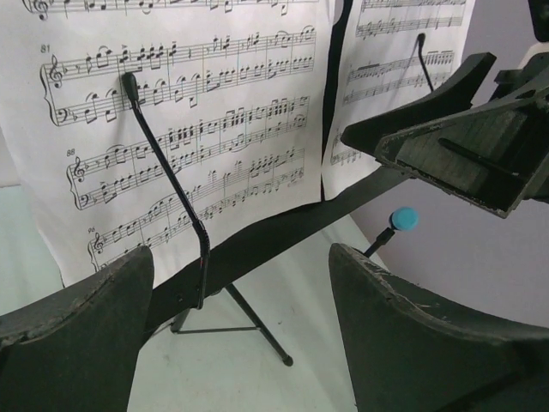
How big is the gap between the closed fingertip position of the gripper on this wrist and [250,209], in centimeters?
12.3

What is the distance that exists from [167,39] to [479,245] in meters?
0.837

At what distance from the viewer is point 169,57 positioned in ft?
0.570

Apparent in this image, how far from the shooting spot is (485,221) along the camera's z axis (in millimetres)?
810

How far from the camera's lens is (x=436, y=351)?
69 mm

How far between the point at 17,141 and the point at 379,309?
14.3 cm

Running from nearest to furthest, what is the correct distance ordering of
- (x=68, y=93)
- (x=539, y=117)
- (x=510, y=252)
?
1. (x=68, y=93)
2. (x=539, y=117)
3. (x=510, y=252)

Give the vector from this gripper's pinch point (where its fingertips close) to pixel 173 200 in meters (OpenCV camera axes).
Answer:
(-0.044, -0.021, 0.061)

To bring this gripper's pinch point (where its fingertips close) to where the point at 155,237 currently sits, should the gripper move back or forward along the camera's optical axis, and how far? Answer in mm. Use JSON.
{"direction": "forward", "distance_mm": 57}

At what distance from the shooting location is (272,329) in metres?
0.746

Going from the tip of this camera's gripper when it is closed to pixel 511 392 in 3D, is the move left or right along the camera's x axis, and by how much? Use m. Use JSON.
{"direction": "right", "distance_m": 0.049}

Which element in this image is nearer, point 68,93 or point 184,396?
point 68,93

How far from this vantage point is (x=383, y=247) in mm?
1031

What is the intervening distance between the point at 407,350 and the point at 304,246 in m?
0.839

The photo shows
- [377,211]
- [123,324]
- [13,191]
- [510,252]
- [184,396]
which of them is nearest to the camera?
[123,324]

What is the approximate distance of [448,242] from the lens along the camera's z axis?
88.3cm

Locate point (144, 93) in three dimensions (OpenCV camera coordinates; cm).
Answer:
(-6.2, -5.4, 17.1)

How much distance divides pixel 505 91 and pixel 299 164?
149mm

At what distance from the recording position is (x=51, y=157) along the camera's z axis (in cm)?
14.7

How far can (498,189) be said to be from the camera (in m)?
0.224

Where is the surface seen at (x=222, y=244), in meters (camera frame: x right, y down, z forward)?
(-0.037, 0.026, 0.254)

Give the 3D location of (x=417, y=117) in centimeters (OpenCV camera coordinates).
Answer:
(9.9, -6.2, 26.7)

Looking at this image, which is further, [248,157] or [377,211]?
[377,211]

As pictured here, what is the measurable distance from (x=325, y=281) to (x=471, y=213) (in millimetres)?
347

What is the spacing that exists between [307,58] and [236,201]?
108 millimetres

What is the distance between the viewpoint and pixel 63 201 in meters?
0.158

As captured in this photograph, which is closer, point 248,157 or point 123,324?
point 123,324
